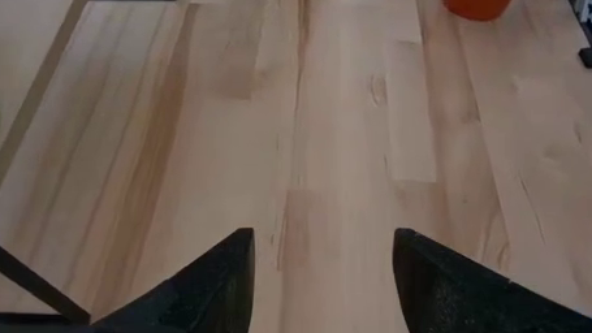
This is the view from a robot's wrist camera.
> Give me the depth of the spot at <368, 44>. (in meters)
roughly 0.48 m
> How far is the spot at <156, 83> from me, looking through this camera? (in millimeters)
roughly 436 mm
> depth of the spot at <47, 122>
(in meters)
roughly 0.40 m
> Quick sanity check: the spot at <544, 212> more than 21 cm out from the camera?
yes
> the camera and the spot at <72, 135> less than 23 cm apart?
no
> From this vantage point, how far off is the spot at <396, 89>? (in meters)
roughly 0.44 m
